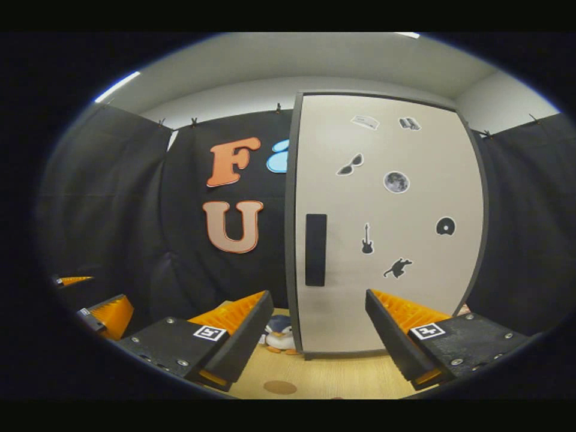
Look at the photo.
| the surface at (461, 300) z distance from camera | 25 cm |
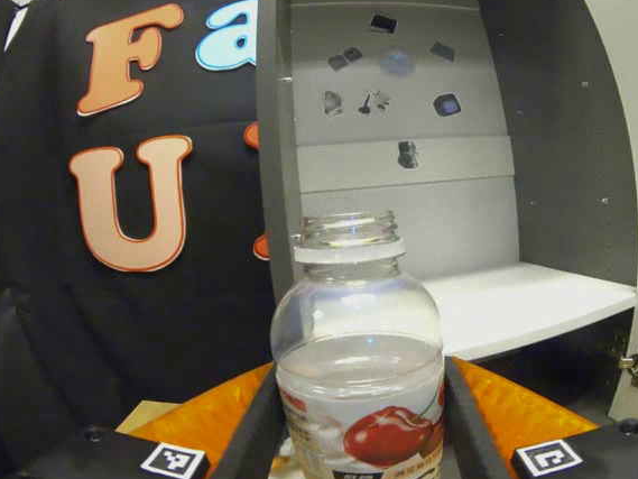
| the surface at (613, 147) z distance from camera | 28 cm |
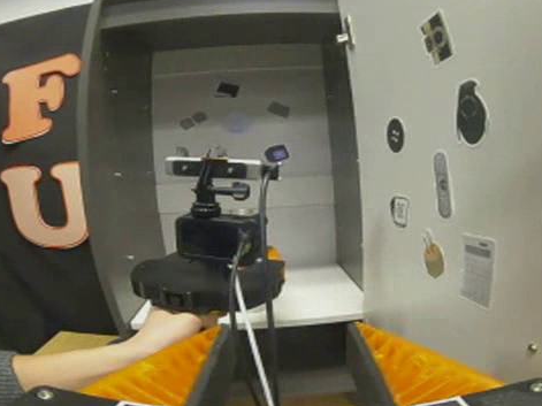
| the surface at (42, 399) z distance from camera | 7 cm |
